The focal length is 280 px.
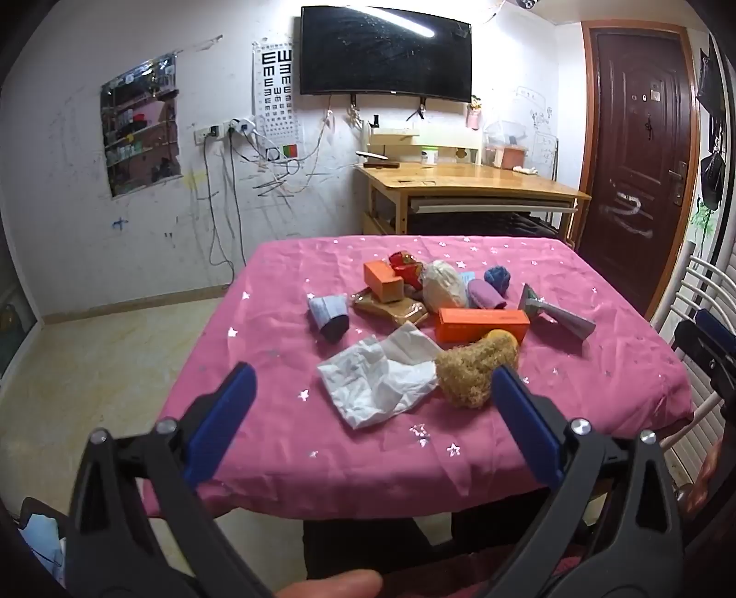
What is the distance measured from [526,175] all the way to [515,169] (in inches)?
3.98

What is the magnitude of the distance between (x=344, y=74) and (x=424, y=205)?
0.869 metres

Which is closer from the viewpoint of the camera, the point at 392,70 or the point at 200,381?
the point at 200,381

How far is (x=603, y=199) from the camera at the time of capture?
1427 mm

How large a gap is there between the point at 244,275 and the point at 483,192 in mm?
959

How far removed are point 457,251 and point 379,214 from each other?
3.752 feet

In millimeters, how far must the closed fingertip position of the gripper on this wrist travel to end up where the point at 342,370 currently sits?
91

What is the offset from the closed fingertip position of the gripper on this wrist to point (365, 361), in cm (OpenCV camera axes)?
(-0.5, 2.0, 8.4)

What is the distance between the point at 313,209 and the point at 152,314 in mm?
1302

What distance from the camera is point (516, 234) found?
125.9cm

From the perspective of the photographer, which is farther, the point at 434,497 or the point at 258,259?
the point at 258,259

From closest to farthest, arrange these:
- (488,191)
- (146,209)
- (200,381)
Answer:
(200,381), (488,191), (146,209)

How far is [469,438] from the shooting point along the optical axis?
0.174m

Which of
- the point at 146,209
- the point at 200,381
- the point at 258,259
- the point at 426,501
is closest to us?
the point at 426,501

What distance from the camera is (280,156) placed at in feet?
4.426

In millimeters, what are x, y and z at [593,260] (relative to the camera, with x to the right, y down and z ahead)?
(1644, -228, 1633)

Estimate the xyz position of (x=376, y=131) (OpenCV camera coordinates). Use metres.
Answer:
(0.020, -0.809, 1.287)

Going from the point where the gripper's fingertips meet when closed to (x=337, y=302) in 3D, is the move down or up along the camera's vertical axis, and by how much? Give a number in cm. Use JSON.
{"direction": "up", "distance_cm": 2.3}

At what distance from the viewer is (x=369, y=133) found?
1.312 m

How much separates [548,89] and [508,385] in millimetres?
2368

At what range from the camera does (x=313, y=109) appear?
4.122ft

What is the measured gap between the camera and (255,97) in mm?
1140

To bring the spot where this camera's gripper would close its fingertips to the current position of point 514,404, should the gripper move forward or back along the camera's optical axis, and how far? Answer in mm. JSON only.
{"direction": "back", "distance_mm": 45}

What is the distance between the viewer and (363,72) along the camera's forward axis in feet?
3.766

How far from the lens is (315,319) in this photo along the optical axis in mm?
267

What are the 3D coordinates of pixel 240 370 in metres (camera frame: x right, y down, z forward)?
(-0.049, 0.030, 0.094)

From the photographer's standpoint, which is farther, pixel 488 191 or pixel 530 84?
pixel 530 84
